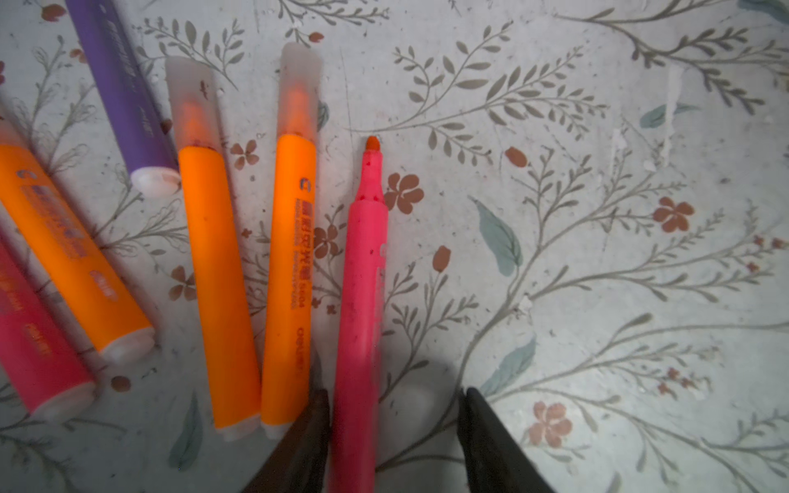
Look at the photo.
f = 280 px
(1) How far do I need to slide sideways to line up with the cap at [300, 69]? (in centimetres)
Solution: left 4
(2) What move do the gripper fingers need, in their own frame, to reach the orange pen at [286, 353]? (in centimetres)
Solution: left 4, up 2, forward 1
(3) the depth at the pink-red pen at [354, 425]? (in centimetres) Just the number.
Solution: 9
